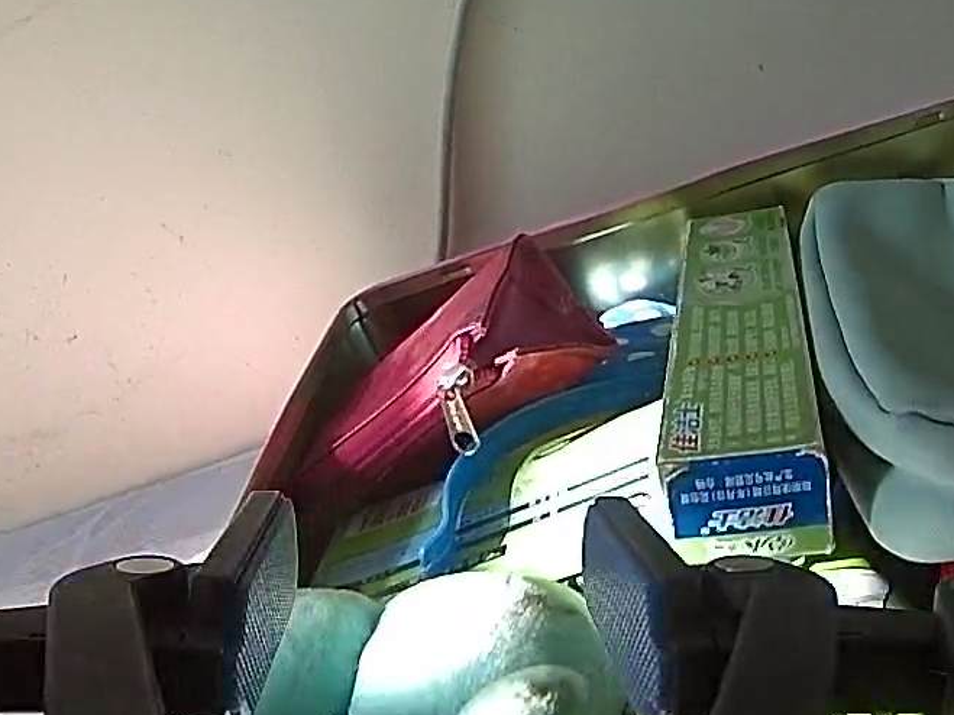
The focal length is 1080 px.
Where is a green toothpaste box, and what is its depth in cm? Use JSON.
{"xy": [740, 452], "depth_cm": 23.8}
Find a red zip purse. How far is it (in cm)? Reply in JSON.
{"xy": [516, 335], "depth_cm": 33.3}
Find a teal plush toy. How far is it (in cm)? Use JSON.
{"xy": [475, 686], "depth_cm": 21.5}
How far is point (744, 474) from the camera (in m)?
0.24
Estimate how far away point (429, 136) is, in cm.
47.1
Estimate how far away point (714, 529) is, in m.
0.24
